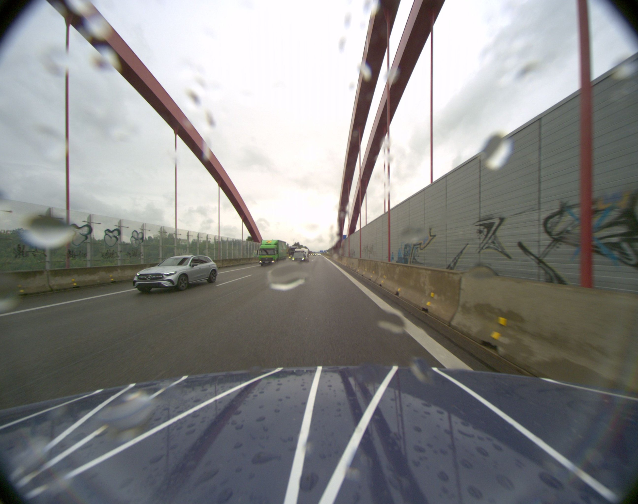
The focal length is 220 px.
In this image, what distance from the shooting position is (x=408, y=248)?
43.6ft

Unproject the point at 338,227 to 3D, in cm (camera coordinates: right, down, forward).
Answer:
(382, -574, 4797)

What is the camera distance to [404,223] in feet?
45.8

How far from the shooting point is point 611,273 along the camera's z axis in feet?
11.6

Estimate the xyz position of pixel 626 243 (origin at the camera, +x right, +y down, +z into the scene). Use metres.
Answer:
(5.16, -0.19, 3.77)

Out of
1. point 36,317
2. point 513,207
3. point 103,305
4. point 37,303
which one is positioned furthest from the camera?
point 37,303

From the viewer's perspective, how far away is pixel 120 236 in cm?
1527

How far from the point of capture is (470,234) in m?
7.70

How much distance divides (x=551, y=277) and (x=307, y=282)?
32.1ft

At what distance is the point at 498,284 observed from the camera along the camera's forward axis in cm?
656

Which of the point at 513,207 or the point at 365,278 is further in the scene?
the point at 365,278

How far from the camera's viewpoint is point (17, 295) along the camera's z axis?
923 centimetres

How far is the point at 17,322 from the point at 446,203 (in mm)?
14516

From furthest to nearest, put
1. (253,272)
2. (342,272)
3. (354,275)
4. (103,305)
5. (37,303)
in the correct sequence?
(253,272) → (342,272) → (354,275) → (37,303) → (103,305)

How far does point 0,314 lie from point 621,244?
51.2ft

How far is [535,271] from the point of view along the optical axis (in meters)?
5.38

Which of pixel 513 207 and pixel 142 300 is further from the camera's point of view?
pixel 142 300

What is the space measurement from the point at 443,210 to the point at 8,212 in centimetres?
1891

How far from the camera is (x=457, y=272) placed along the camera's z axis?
28.0 feet

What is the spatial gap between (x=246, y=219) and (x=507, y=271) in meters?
43.8

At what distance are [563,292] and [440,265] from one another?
505 centimetres

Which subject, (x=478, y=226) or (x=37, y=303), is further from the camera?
(x=37, y=303)

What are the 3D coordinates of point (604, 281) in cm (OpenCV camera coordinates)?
(513, 49, 405)
